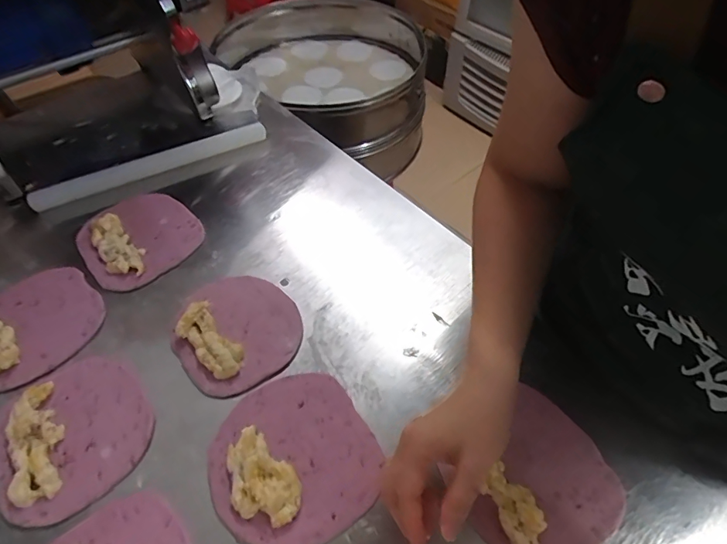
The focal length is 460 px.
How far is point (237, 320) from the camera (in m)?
0.481
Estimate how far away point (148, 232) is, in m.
0.565
